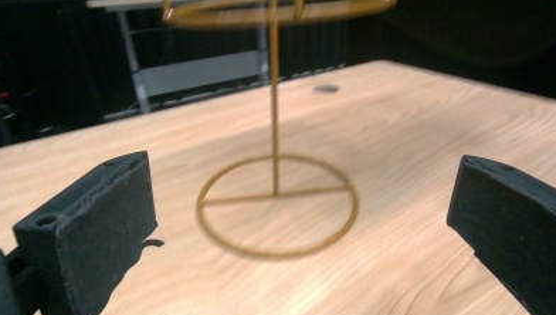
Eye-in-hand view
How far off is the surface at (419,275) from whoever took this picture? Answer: ~23.0 cm
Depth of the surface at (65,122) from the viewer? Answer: ~168.3 cm
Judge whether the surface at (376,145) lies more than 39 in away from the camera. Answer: Nope
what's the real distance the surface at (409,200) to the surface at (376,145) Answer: ~11.2 cm
